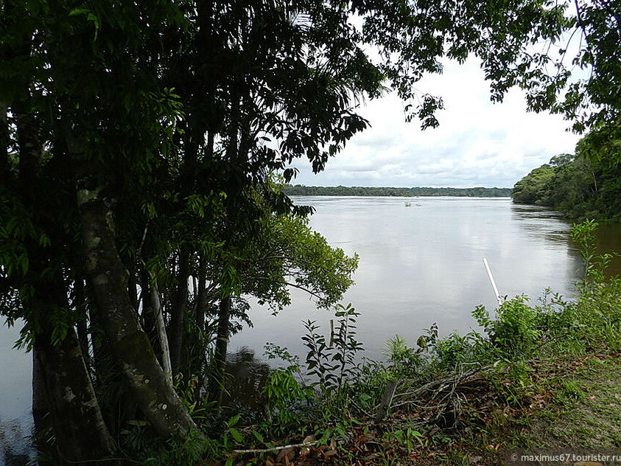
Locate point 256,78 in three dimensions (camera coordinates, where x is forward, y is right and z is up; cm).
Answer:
(299, -43, 123)

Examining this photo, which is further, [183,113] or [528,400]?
[528,400]

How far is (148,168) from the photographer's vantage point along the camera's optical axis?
7.50ft

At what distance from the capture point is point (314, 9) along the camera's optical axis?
3586 millimetres

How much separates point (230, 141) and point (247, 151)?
6.9 inches

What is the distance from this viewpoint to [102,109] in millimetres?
2070

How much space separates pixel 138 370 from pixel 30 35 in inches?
76.0

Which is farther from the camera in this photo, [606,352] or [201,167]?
[606,352]

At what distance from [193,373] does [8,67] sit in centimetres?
336

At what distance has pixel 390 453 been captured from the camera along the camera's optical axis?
258cm

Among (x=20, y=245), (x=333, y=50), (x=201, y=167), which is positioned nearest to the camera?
(x=20, y=245)

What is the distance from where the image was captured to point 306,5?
131 inches

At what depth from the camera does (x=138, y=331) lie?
97.1 inches

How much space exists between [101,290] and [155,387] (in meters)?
0.73

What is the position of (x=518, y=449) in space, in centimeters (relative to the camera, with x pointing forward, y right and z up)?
(253, 139, -145)

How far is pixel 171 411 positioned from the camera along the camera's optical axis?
2.55 meters

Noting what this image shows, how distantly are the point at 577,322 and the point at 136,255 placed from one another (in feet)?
17.3

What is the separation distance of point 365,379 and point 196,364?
1979 millimetres

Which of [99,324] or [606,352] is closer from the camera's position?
[99,324]

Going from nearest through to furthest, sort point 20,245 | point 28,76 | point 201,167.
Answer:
point 28,76 → point 20,245 → point 201,167

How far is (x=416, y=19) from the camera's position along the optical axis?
4.34m

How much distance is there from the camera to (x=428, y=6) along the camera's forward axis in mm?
4210

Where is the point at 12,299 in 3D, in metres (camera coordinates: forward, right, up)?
(2.82, -2.25, -0.50)
